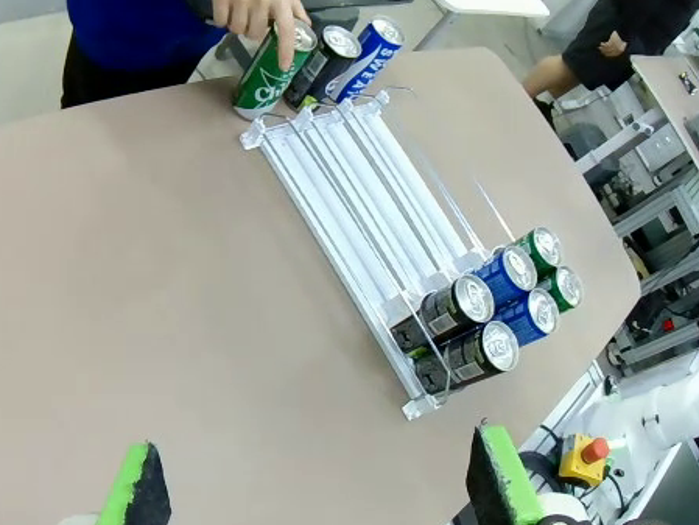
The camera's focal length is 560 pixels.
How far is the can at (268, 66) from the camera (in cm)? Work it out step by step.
Real size ≈ 5.0 cm
Edges: (253, 56), (289, 81)
Size in the image = √((289 − 253)² + (81 − 56)²) = 44 px
Distance = focal length × real size / size in the image = 560 × 5.0 / 44 = 63.6 cm
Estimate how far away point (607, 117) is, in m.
3.406
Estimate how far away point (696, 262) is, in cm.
182.3
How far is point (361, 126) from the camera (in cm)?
74.2
